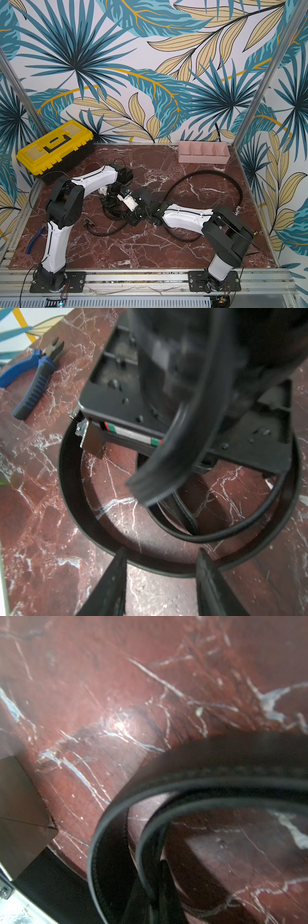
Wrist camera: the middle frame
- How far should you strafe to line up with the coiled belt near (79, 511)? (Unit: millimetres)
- Left by 90 millimetres.
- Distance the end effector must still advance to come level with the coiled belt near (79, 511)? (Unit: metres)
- ~0.086 metres.
